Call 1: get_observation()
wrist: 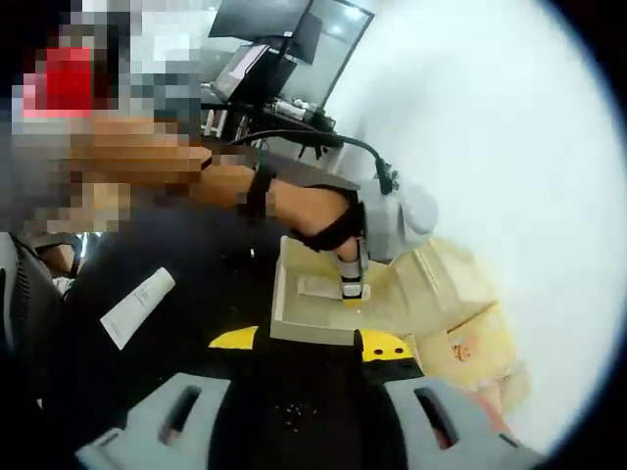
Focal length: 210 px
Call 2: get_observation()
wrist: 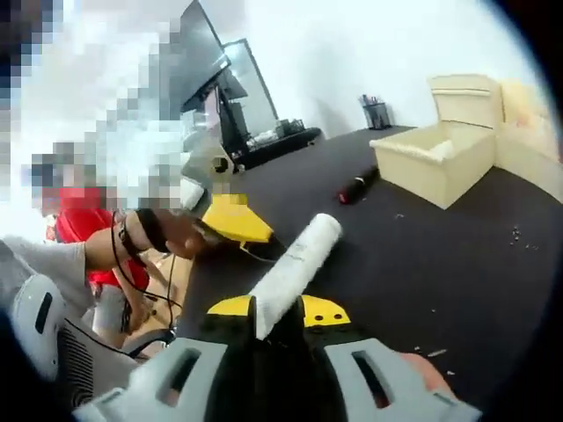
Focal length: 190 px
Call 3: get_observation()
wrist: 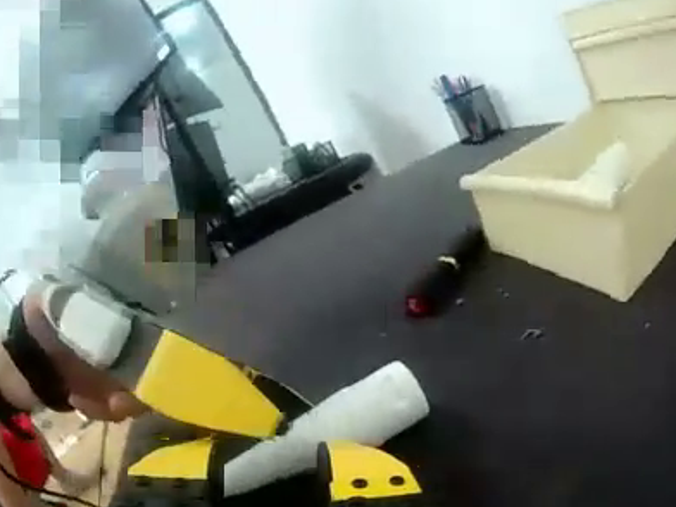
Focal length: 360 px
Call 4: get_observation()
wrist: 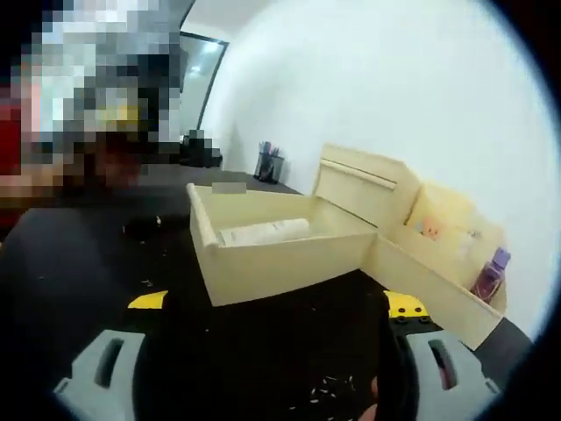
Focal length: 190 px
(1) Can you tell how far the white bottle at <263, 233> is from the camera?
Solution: 8.6 in
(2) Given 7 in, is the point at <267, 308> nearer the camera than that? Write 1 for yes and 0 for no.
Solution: 1
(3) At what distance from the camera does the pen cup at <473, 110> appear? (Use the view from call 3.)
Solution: 24.4 in
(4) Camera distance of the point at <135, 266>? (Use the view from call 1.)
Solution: 7.9 in
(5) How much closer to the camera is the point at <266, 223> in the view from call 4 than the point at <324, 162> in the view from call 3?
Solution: 45.3 in
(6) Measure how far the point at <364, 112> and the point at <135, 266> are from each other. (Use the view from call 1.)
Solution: 51.1 in
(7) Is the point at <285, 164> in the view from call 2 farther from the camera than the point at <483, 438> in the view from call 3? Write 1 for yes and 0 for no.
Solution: 1
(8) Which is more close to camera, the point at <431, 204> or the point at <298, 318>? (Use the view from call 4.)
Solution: The point at <298, 318>
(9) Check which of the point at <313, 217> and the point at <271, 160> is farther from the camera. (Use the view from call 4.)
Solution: The point at <271, 160>
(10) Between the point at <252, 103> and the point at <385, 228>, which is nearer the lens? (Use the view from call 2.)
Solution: The point at <385, 228>
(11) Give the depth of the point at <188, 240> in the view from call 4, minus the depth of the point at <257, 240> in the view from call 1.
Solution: -5.9 in
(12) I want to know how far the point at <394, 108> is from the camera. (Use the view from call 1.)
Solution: 30.5 in
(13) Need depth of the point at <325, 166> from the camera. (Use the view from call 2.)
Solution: 14.9 in
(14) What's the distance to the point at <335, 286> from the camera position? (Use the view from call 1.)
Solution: 12.5 in
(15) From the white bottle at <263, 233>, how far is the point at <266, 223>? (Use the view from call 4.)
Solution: 1.5 in
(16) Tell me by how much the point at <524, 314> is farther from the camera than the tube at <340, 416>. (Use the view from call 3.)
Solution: 2.0 in
